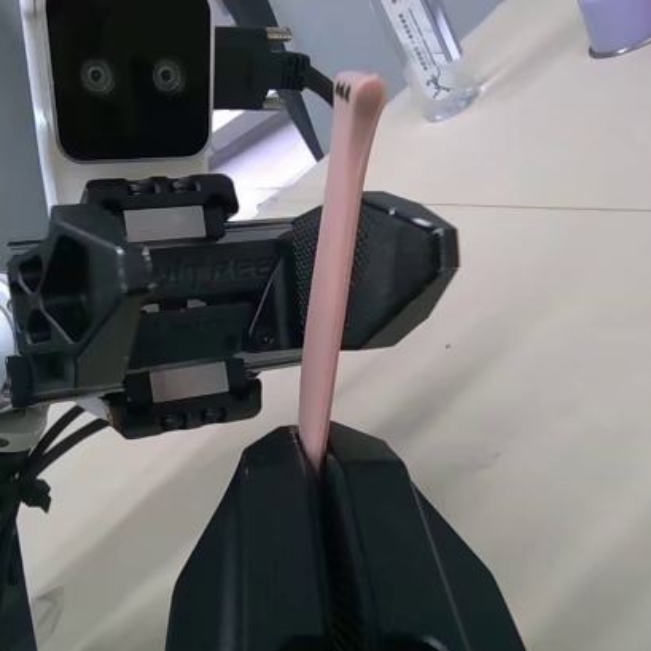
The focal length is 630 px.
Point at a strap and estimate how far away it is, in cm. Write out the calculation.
Pixel: (330, 269)
Edges: (315, 466), (362, 73)
Size in pixels = sqrt((362 - 315)**2 + (466 - 73)**2) = 396 px
Physical size ~ 4.7 cm
Depth = focal length * physical size / size in pixels = 630 * 4.7 / 396 = 7.5 cm
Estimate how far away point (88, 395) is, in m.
0.139
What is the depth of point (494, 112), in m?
0.531
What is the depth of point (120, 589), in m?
0.328
